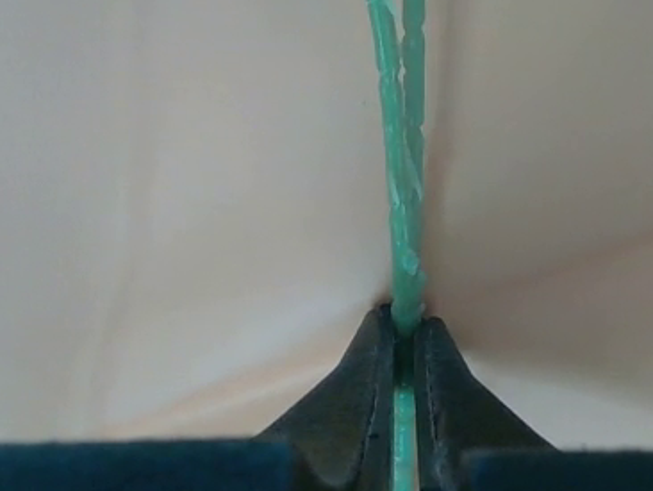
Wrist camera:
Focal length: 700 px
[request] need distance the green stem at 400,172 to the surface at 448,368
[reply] 4.3 cm.
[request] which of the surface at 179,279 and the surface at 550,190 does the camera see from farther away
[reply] The surface at 179,279.
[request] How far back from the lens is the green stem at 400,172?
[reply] 13.5 cm.
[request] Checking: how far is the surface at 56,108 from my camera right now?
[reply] 16.3 cm.
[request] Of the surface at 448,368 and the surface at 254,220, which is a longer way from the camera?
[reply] The surface at 254,220.
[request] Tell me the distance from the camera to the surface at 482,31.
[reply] 12.2 cm.
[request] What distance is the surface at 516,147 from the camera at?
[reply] 12.7 cm.
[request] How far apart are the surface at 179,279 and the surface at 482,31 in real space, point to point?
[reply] 9.0 cm.
